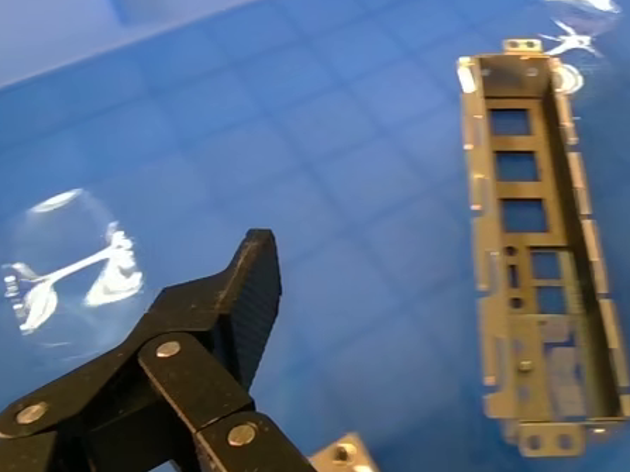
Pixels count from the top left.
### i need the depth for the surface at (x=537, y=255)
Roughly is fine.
It's 19 centimetres away.

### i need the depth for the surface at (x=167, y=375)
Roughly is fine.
It's 11 centimetres away.

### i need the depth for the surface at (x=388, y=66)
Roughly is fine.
It's 25 centimetres away.

